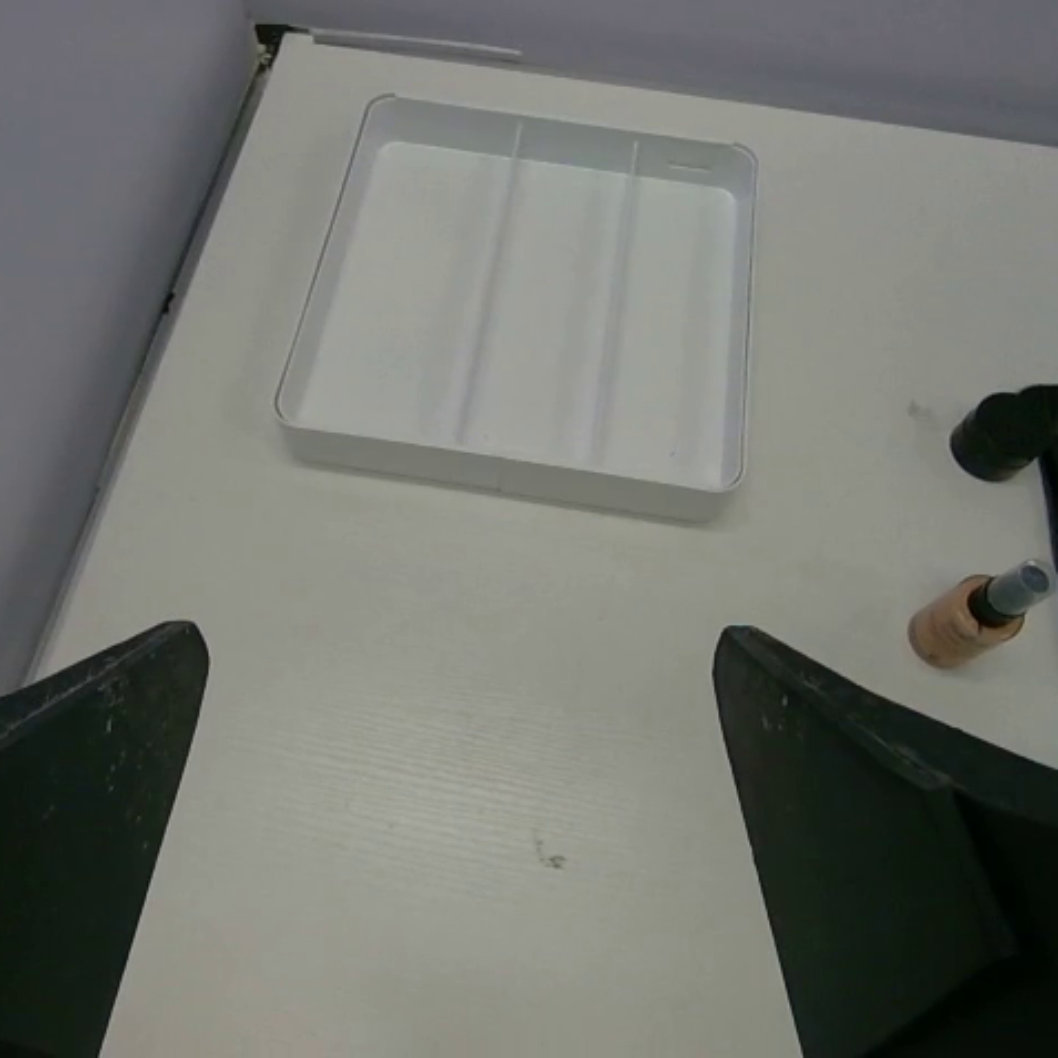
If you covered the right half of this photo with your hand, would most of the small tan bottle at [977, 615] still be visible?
no
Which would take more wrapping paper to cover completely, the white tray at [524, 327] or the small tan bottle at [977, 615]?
the white tray
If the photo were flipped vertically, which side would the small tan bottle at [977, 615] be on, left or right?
right
